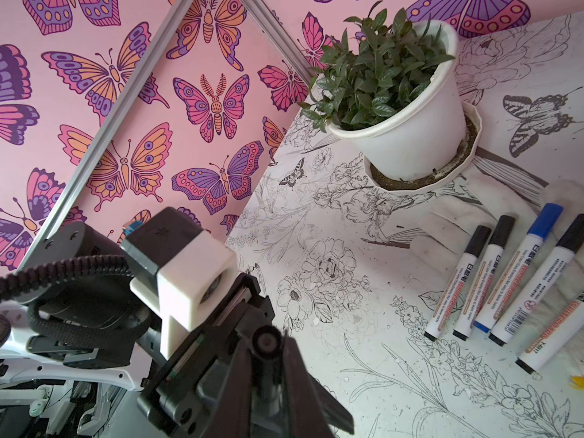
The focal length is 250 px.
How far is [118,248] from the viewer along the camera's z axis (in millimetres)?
166

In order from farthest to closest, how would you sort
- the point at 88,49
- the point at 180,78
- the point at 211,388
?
the point at 180,78, the point at 88,49, the point at 211,388

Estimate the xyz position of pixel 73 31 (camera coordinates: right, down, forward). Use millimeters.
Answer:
(-461, -367, 462)

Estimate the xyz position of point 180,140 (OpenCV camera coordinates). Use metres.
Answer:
(-0.306, -0.199, 0.638)

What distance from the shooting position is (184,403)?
0.129 metres

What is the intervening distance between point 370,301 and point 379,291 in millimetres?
19

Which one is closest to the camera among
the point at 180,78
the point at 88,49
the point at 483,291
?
the point at 483,291

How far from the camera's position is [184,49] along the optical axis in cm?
58.4

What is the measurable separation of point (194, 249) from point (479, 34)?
0.588 meters

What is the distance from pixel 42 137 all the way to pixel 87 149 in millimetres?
91

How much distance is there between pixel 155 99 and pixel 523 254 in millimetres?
720

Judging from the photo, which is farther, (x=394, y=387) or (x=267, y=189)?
(x=267, y=189)

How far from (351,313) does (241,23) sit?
711 mm

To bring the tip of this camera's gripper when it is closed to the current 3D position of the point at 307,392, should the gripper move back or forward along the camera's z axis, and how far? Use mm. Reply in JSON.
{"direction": "back", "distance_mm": 25}

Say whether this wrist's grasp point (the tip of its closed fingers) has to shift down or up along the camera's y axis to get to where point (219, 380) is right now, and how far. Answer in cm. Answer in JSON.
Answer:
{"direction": "down", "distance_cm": 3.5}

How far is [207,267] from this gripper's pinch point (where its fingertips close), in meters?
0.041

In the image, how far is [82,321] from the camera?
0.150 meters

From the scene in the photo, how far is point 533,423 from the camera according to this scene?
0.245 m

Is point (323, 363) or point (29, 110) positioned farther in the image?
point (29, 110)

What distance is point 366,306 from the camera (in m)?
0.377

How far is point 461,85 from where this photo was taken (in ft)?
1.397

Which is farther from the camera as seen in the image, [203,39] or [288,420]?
[203,39]

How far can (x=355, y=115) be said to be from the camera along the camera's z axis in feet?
1.027

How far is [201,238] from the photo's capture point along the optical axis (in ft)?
0.365

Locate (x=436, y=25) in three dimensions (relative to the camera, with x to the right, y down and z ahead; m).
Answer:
(0.168, -0.212, 0.307)

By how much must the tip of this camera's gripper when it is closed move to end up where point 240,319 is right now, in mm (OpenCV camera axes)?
(-25, 14, 68)

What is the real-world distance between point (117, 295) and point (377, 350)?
31.7 centimetres
